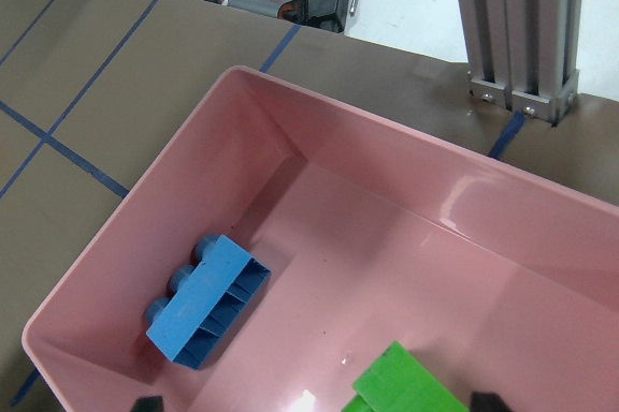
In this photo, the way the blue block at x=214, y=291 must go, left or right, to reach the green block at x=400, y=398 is right.
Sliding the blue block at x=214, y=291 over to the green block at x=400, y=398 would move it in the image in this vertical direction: down.
